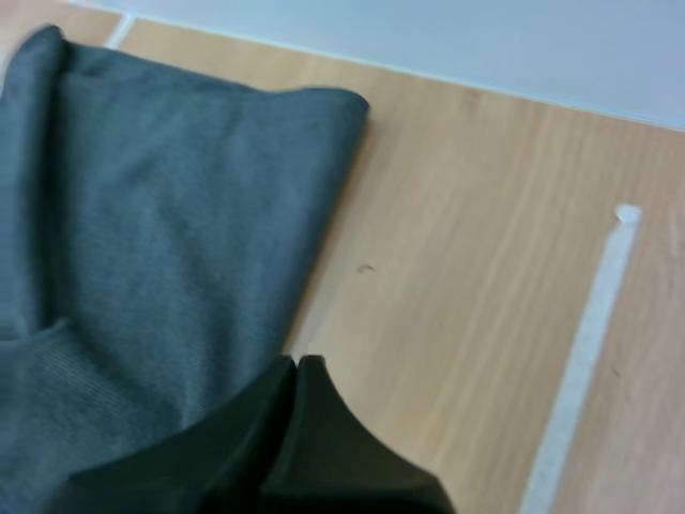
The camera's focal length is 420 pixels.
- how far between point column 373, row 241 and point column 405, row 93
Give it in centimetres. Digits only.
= 11.4
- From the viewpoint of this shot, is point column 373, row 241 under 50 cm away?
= yes
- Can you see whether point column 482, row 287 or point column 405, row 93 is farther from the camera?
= point column 405, row 93
